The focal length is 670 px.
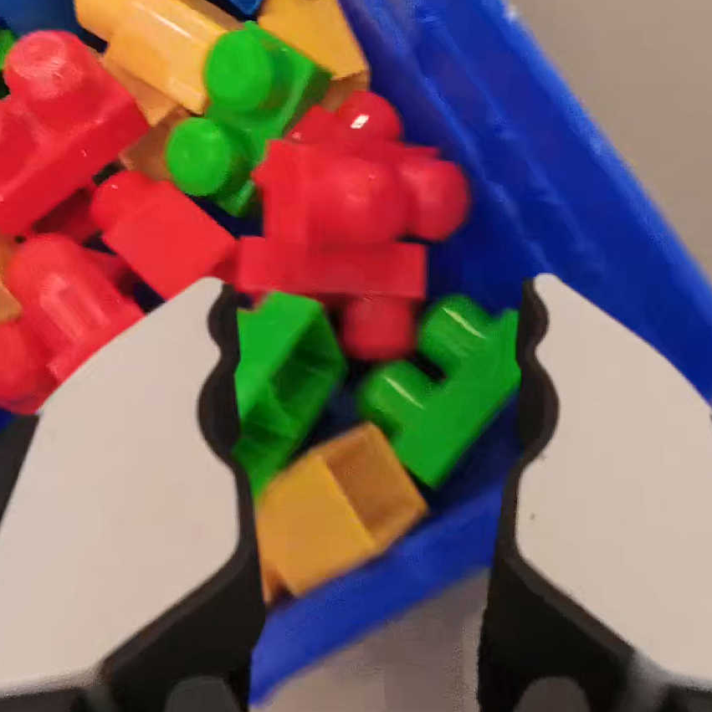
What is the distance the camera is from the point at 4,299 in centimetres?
24.1

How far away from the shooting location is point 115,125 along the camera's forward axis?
0.766 feet

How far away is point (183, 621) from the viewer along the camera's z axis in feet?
0.221

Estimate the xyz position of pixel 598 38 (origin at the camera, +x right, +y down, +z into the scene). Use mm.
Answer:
(107, -140, 285)

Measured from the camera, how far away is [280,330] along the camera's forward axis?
7.86 inches

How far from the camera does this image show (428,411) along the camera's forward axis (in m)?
0.216

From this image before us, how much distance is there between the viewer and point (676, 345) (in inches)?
6.46

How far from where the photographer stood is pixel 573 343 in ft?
0.339

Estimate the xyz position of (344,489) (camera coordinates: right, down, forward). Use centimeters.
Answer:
(-0.3, 4.1, 21.3)

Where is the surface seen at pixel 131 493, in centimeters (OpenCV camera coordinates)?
(-2.6, 1.6, 8.1)

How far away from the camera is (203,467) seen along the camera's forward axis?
8.4 cm

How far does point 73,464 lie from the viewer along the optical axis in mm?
85
